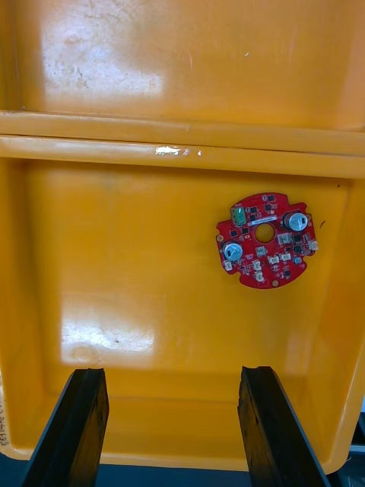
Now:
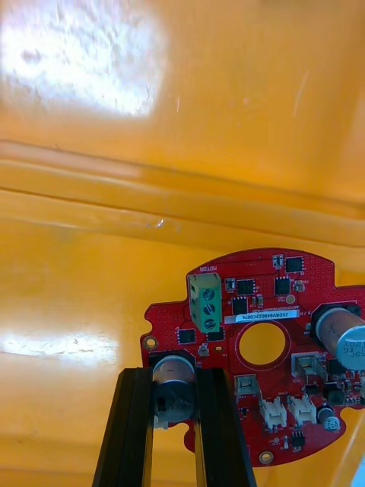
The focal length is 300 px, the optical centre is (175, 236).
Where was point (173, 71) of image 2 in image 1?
[184, 37]
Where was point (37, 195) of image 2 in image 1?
[94, 140]
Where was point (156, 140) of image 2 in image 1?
[176, 97]
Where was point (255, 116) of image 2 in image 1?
[255, 66]
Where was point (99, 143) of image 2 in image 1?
[131, 105]
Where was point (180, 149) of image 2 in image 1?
[196, 102]
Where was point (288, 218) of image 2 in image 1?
[287, 136]
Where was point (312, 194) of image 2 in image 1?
[312, 127]
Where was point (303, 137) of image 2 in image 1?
[298, 78]
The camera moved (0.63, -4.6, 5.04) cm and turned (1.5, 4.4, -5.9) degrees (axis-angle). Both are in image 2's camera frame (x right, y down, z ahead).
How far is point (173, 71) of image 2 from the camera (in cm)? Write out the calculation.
Same point in image 1: (184, 37)
Lens distortion: small
Corrected for the turn = (184, 37) rotated by (-1.5, -4.4, 5.9) degrees = (181, 49)
Shift in y = 49 - 71 = -22 px
Pixels from centre = 49 - 236 = -187 px
Depth = (focal length · move down - pixels from centre · move ahead) / shift = (300 · (-4.6) - (-187) · 5.04) / (-22) = (-1380 - (-942.48)) / (-22) = -437.52 / (-22) = 19.9 cm
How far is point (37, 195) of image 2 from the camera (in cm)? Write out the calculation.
Same point in image 1: (94, 140)
Lens distortion: small
Corrected for the turn = (94, 140) rotated by (-1.5, -4.4, 5.9) degrees = (80, 137)
Shift in y = 137 - 195 = -58 px
Pixels from centre = 137 - 236 = -99 px
Depth = (focal length · move down - pixels from centre · move ahead) / shift = (300 · (-4.6) - (-99) · 5.04) / (-58) = (-1380 - (-498.96)) / (-58) = -881.04 / (-58) = 15.2 cm
